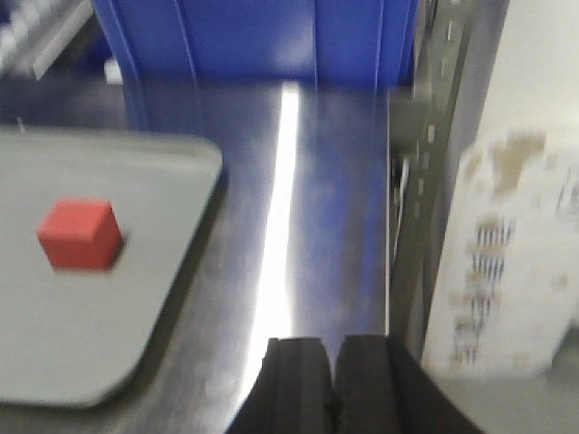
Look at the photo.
Q1. Please report the distance between the lens and the red block at pixel column 79, row 236.
A1. Looks like 0.332 metres.

Q2. For the next grasp on the red block at pixel column 79, row 236, shift left or shift right?
A2. My answer: left.

